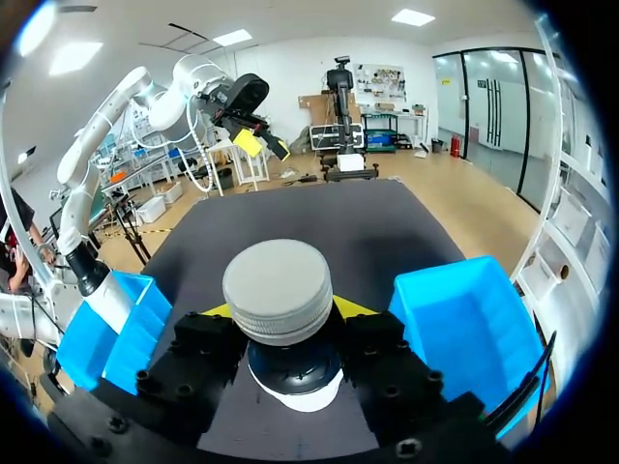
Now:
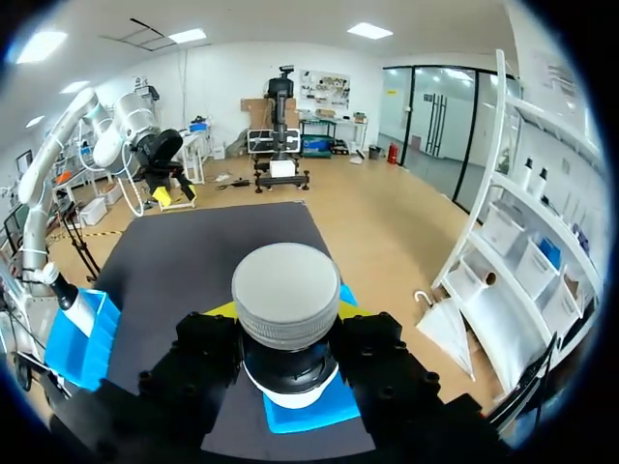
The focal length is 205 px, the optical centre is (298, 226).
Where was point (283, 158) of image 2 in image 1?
[351, 151]
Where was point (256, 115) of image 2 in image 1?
[317, 111]
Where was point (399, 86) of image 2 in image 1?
[452, 74]
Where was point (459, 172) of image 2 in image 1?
[521, 163]
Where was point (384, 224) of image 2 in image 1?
[457, 218]
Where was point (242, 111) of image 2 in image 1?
[301, 109]
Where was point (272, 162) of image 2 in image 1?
[339, 156]
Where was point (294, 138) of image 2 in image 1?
[357, 133]
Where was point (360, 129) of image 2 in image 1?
[421, 121]
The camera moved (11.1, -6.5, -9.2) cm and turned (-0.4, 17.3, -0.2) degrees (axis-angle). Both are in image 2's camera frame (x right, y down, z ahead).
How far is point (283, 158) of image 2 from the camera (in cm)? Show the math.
In image 1: (351, 151)
Lens distortion: small
Corrected for the turn = (351, 151) rotated by (0.4, -17.3, 0.2) degrees = (288, 152)
Disparity in y = 152 - 158 = -6 px, too small to triangulate
Depth by eye: about 253.3 cm
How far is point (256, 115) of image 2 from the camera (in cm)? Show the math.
In image 1: (317, 111)
Lens distortion: too large to triangulate
Depth by eye: about 346.1 cm
